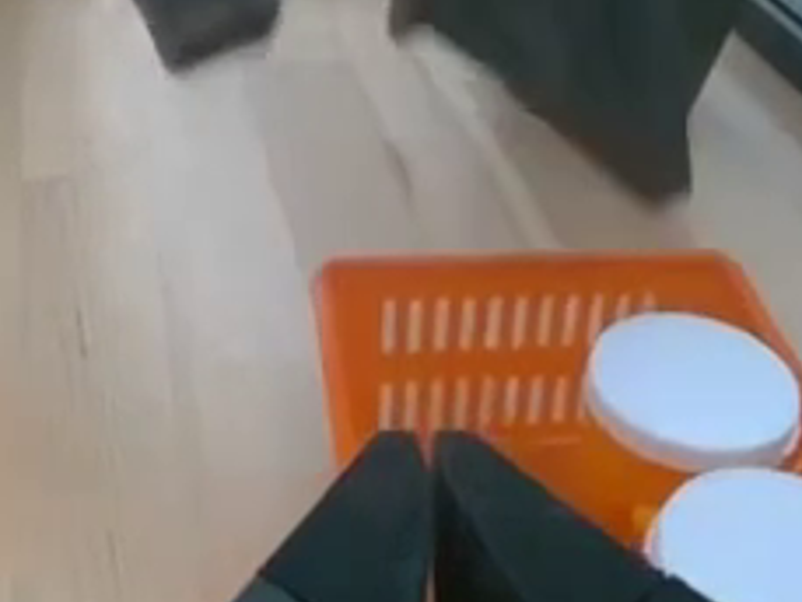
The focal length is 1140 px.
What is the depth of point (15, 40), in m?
0.515
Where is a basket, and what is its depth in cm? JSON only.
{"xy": [457, 334], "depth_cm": 30.9}
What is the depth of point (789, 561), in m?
0.211
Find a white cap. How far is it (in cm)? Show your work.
Location: (691, 390)
Endpoints: (586, 392), (800, 392)
Apparent size = 800 - 586 = 214 px
Actual size ≈ 4.8 cm
Distance = focal length · actual size / apparent size = 1140 · 4.8 / 214 = 25.6 cm
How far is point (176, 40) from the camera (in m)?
0.265
